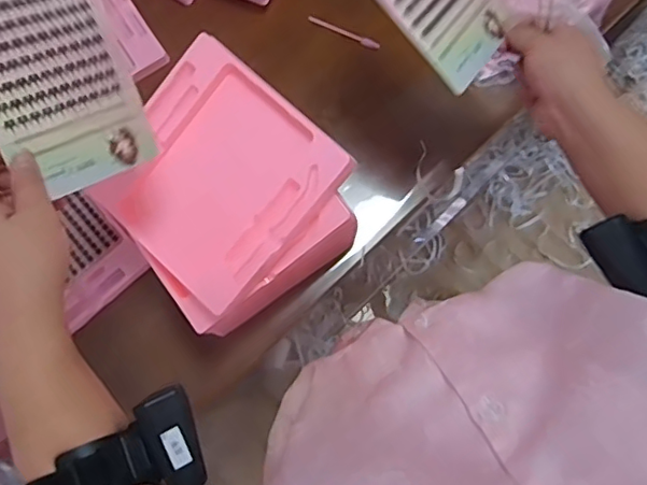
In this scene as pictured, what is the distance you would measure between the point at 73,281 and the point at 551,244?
4.302 feet

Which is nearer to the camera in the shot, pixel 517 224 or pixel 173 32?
pixel 173 32

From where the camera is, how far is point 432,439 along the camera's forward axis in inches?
12.54

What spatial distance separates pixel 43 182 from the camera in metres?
0.442

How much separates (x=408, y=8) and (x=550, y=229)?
125.5 centimetres

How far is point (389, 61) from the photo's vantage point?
76.7 centimetres

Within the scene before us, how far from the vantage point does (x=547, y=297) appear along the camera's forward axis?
38.9 centimetres

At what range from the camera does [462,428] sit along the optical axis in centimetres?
32.2

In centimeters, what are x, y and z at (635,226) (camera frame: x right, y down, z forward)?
(23.9, -1.2, 46.7)

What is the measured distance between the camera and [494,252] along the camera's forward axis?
5.034ft

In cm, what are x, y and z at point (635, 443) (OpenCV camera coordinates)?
(13.2, 8.5, 25.8)

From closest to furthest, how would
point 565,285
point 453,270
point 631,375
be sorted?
point 631,375 → point 565,285 → point 453,270

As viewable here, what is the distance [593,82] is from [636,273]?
0.526 feet

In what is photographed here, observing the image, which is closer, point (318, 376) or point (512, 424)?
point (512, 424)

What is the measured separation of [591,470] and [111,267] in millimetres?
574

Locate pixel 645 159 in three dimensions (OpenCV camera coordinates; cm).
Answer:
(25.0, -6.4, 47.4)

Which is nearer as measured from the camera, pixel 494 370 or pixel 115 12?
pixel 494 370

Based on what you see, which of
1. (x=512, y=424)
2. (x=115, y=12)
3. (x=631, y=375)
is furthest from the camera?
(x=115, y=12)

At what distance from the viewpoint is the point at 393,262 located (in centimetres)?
150.4

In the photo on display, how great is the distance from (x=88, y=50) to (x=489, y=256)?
1.247 metres

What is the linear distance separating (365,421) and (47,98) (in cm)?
31.2

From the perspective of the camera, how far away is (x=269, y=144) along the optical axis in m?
0.563

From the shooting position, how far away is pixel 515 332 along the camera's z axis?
0.367 meters
